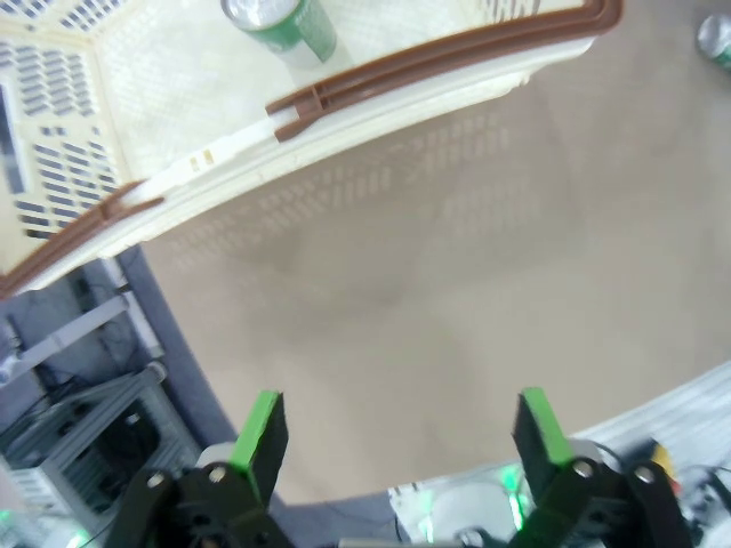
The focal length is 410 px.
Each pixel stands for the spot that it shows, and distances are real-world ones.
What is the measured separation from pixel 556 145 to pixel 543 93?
0.048 m

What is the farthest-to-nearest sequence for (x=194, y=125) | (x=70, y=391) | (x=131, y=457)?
(x=70, y=391) → (x=131, y=457) → (x=194, y=125)

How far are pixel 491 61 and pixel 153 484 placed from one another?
174mm

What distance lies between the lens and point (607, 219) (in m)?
0.332

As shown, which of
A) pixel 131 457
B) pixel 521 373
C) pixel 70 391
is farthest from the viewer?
pixel 70 391

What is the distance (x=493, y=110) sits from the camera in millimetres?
319

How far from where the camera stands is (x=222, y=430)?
5.001 feet

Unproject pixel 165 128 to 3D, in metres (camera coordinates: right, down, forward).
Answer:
(-0.192, -0.147, 0.349)

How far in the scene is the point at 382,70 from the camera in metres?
0.137

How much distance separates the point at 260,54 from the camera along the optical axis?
32.3cm

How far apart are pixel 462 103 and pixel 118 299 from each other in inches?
57.24

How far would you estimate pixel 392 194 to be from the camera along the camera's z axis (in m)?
0.350

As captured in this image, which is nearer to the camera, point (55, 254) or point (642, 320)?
point (55, 254)

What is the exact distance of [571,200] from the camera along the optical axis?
1.090 feet

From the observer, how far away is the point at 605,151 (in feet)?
1.034

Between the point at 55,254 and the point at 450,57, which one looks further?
the point at 55,254

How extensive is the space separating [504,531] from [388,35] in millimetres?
633

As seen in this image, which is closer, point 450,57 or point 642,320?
point 450,57

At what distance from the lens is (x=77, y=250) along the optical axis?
0.183 m

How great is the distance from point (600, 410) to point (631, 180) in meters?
0.242

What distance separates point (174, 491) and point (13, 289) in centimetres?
19.8

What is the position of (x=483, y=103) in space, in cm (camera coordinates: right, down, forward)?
(10.1, -15.1, 31.9)

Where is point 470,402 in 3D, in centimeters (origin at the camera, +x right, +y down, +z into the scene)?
(10.7, 12.2, 39.8)
